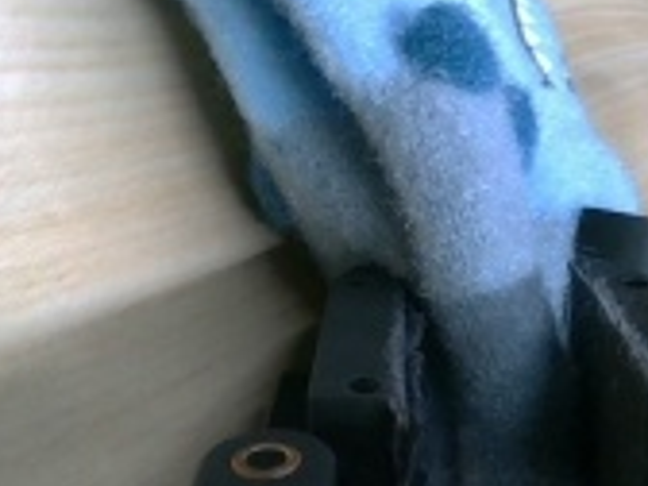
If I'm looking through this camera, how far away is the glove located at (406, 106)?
3.3 in
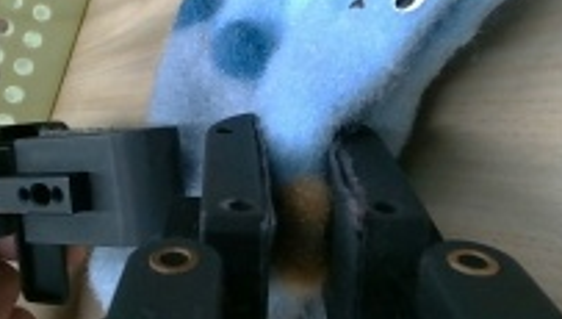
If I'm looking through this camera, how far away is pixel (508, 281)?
2.5 in
